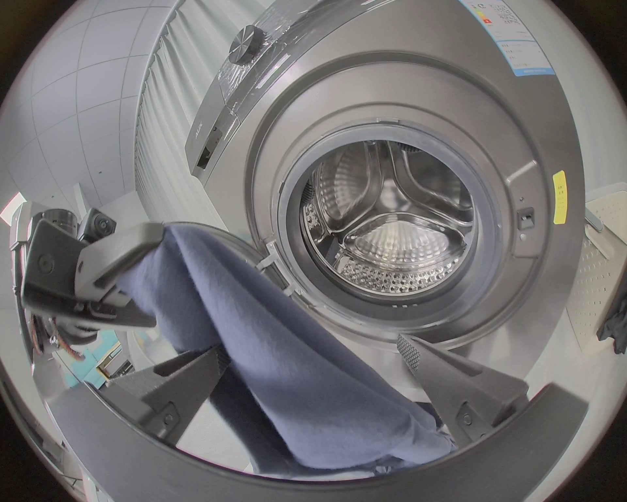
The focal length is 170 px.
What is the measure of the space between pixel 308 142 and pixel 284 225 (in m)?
0.133

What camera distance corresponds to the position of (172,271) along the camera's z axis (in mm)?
61

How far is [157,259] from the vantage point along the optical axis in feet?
0.186

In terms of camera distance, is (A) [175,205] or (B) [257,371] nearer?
(B) [257,371]

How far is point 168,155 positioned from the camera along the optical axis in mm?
1229

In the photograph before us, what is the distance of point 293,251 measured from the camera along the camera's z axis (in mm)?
308

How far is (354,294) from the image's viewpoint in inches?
14.18

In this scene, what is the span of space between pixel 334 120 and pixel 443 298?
0.985ft

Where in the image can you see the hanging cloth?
(295, 365)

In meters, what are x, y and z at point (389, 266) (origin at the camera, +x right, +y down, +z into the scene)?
(0.230, 0.050, 0.486)

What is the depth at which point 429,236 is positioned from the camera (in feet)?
1.403

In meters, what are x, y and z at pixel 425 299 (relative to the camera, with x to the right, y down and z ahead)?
(0.205, 0.091, 0.272)

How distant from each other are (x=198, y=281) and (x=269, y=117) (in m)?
0.223

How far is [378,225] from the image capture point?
0.502 m

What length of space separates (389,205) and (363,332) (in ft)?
1.114

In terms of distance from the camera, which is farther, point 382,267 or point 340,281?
point 382,267

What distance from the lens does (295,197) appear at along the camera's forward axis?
0.852 feet

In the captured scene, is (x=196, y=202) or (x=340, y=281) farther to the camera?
(x=196, y=202)
